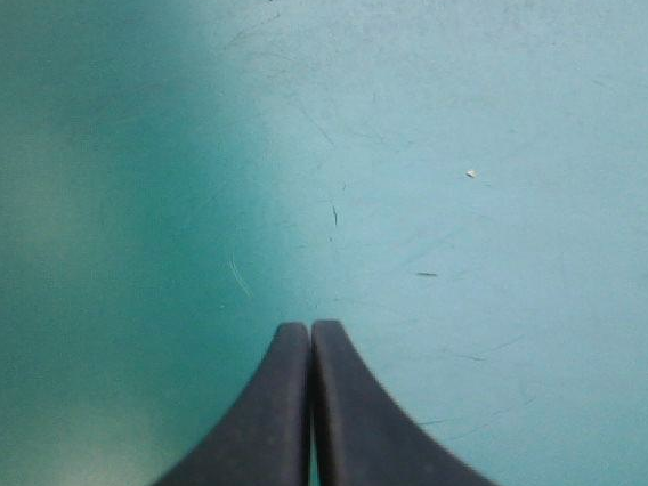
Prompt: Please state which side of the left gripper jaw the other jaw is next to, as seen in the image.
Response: The other jaw is next to the right side of the left gripper jaw.

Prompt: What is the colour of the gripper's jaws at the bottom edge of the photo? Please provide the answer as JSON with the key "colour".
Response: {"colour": "dark grey"}

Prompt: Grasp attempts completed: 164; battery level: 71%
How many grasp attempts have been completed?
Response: A total of 164 grasp attempts have been completed.

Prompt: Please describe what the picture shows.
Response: The picture shows two dark, tapered gripper jaws close together in front of a scuffed, blue-green surface that bears several scratches and a small pale mark.

Prompt: How far is the spot at [34, 254] from where the picture was taken (m)?
Response: 0.269m

Prompt: If I drew a straight line from the spot at [34, 254] to the surface at [453, 282], how long would it be (m)?
Response: 0.198m

